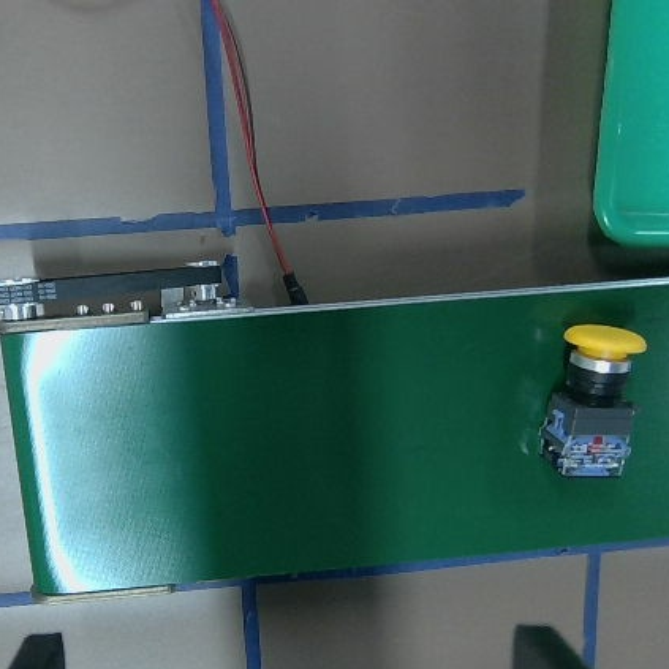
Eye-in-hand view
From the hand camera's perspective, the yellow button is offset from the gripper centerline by 52 millimetres up.
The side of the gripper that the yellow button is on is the right.
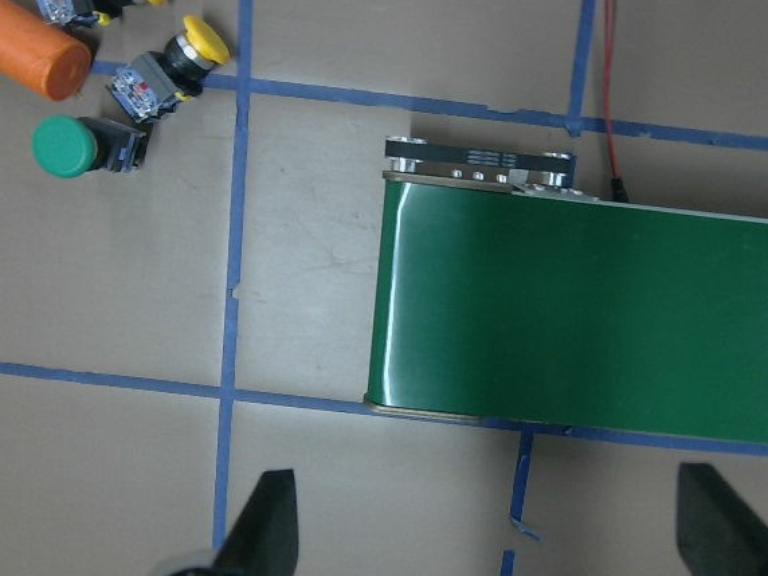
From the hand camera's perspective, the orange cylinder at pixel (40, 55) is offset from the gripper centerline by 159 millimetres up.
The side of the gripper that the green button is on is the left.
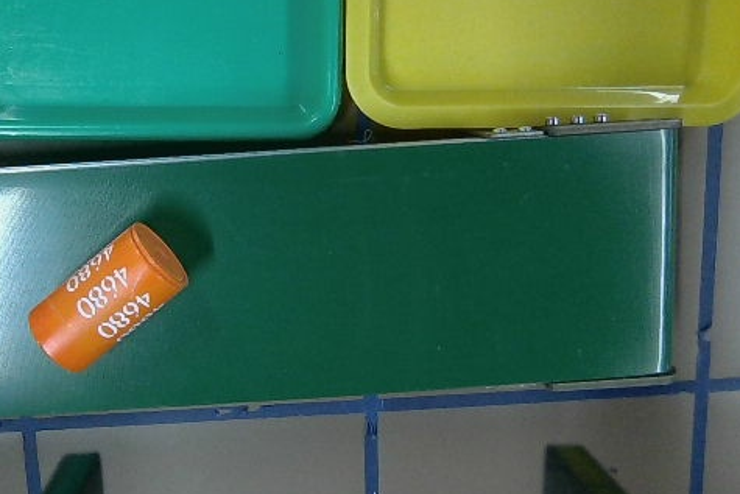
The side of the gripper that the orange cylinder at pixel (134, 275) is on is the left.
